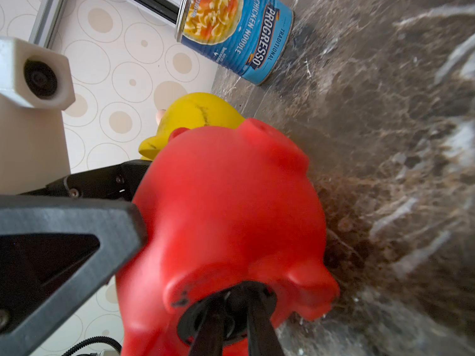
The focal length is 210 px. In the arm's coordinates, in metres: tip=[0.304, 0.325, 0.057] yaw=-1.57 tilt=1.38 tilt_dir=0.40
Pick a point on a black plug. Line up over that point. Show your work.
Black plug: pixel (231, 320)
Where the gripper would land: (236, 306)
Offset right in the image ≈ 0.002 m
Offset up in the image ≈ -0.006 m
Image right, in the arm's axes = (cos(yaw), sin(yaw)) = (cos(-1.57), sin(-1.57)) = (0.001, -1.000)
Image up, in the arm's axes = (-sin(yaw), cos(yaw)) = (1.000, 0.001)
Move = offset right · image right + offset up · image up = 0.002 · (0.001, -1.000) + (-0.006) · (1.000, 0.001) = (-0.006, -0.002) m
Goal = tip + move = (0.304, 0.325) + (-0.006, -0.002) = (0.298, 0.323) m
Length of the move = √((-0.006)² + (-0.002)²) = 0.006 m
Lined up to begin with (within 0.02 m)? 0.006 < 0.02, so yes
